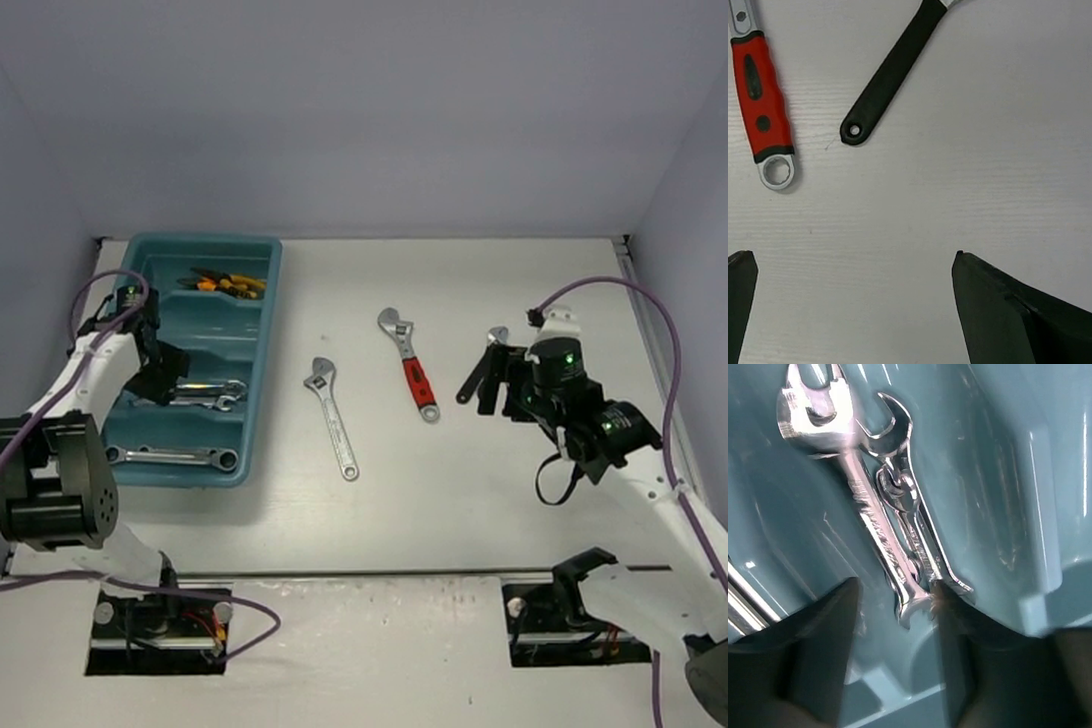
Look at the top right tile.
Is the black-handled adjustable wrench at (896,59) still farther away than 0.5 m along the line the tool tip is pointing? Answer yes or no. No.
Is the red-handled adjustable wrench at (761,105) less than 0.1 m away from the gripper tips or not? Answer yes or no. No.
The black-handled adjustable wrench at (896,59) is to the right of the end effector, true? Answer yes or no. Yes.
